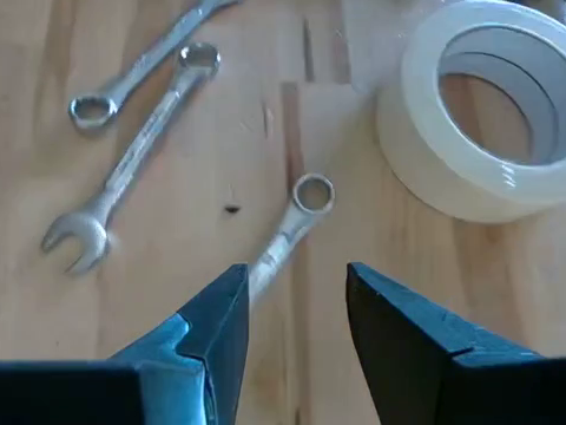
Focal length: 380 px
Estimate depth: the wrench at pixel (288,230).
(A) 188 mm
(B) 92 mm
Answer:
(A)
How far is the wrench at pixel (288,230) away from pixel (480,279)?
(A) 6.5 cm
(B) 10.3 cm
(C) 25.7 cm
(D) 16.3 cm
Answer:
(B)
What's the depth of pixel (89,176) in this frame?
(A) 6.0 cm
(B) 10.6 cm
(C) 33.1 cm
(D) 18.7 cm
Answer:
(D)
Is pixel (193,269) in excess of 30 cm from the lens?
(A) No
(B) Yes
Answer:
(A)
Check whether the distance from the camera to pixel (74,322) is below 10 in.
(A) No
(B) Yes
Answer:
(B)
